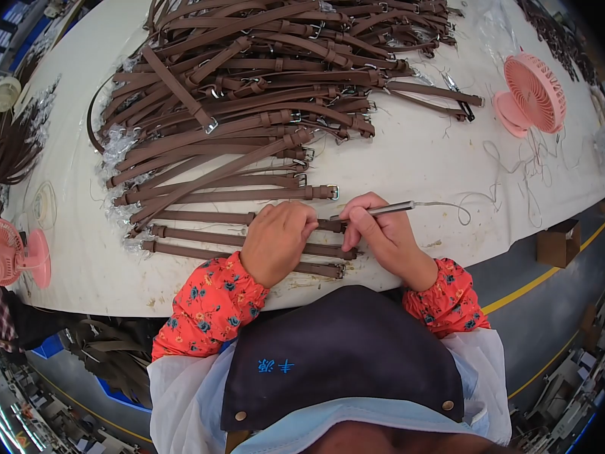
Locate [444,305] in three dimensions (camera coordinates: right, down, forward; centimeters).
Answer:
(19.6, 10.5, 26.2)

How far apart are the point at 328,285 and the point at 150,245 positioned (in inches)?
11.83

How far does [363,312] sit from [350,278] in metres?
0.085

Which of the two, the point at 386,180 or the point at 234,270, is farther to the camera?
the point at 386,180

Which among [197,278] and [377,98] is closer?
[197,278]

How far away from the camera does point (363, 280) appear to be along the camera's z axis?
334mm

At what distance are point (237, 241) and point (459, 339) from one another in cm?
36.4

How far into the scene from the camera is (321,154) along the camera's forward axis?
12.84 inches

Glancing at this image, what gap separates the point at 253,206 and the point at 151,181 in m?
0.197

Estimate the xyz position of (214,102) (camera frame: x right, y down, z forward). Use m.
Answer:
(-0.127, -0.186, 0.289)

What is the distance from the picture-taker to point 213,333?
0.266m

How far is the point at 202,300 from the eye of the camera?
27.0 cm

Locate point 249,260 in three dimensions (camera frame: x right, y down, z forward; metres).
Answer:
(-0.067, 0.043, 0.286)

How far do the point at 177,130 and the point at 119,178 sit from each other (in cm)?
14.0

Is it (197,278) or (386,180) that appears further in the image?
(386,180)

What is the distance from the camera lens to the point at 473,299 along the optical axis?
270 millimetres

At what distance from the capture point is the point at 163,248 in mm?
336

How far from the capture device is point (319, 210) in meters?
0.330

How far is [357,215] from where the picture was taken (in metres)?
0.252

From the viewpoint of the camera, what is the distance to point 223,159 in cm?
32.7

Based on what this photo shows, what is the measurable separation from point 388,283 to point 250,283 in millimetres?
205
